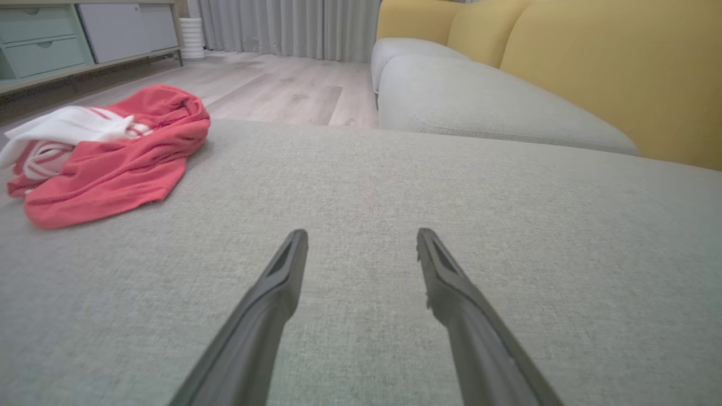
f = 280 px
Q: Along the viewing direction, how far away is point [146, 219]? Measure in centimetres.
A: roughly 20.6 centimetres
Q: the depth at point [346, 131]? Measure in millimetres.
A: roughly 383 millimetres
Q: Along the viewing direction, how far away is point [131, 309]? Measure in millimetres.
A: roughly 150 millimetres
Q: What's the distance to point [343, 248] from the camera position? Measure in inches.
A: roughly 7.6 inches
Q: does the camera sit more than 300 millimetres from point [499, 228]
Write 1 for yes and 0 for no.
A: 0
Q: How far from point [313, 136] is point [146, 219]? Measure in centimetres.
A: roughly 21.1 centimetres
